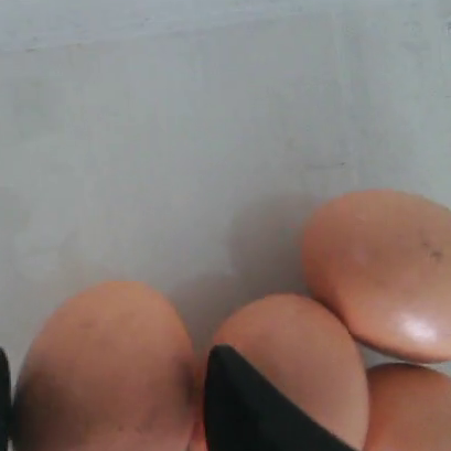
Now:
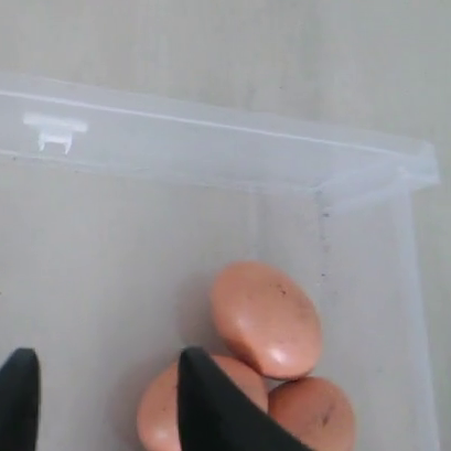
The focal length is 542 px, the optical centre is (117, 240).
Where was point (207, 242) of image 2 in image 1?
[269, 122]
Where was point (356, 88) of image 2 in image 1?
out of view
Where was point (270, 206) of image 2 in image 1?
[365, 32]
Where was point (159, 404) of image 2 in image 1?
hidden
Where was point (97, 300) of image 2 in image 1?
[107, 267]
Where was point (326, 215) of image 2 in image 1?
out of view
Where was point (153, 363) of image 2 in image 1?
[214, 341]
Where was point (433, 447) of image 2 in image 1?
out of view
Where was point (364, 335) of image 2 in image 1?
out of view
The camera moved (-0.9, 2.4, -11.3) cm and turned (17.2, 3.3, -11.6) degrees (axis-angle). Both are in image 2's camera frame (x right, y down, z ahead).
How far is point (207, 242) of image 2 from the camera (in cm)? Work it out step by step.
Match in image 1: (269, 122)
Lens distortion: small
With the camera's turn undone = (269, 122) rotated by (-17.2, -3.3, 11.6) degrees = (238, 315)
Disparity in y = 315 - 242 = 73 px
Pixels from centre = 315 - 240 = 75 px
Depth = (focal length * move down - pixels from centre * move ahead) / disparity = (542 * 2.4 - 75 * (-11.3)) / 73 = (1300.8 - (-847.5)) / 73 = 2148.3 / 73 = 29.4 cm
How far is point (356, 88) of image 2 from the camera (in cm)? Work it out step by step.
Match in image 1: out of view, so can't triangulate
Estimated depth: about 35.8 cm
